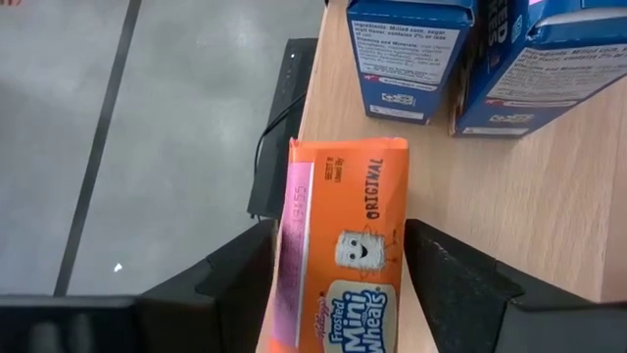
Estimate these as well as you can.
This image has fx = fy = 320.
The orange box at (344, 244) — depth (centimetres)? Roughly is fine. 9 cm.
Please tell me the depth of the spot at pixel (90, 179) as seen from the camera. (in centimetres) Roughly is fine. 155 cm.
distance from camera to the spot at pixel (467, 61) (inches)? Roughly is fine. 6 in.
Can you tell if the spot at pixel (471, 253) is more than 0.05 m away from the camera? Yes.
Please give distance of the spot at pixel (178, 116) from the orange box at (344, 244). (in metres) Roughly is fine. 1.56 m.
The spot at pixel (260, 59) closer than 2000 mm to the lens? Yes.
